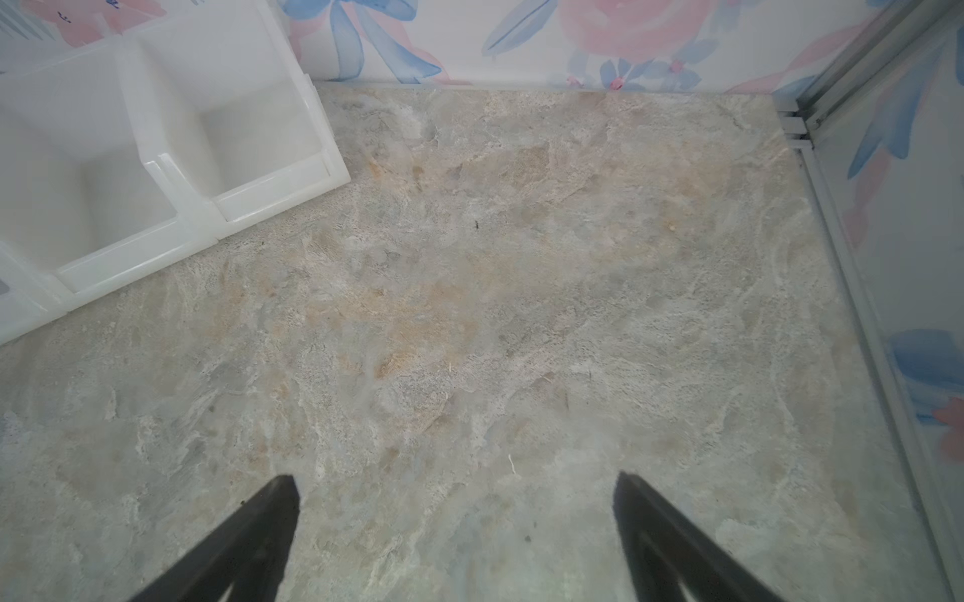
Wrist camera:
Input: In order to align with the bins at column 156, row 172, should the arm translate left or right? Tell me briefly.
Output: The bins at column 156, row 172 is positioned to the gripper's left.
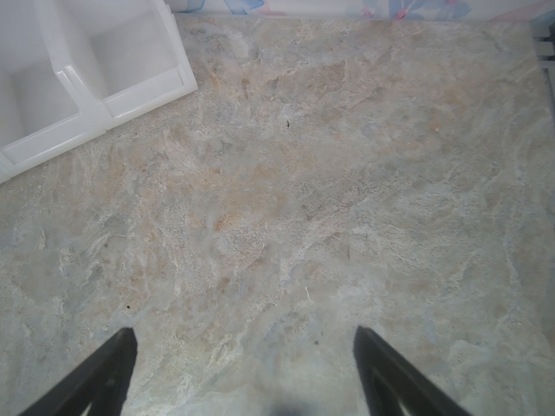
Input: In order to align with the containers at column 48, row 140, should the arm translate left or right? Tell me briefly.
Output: The containers at column 48, row 140 is positioned to the gripper's left.
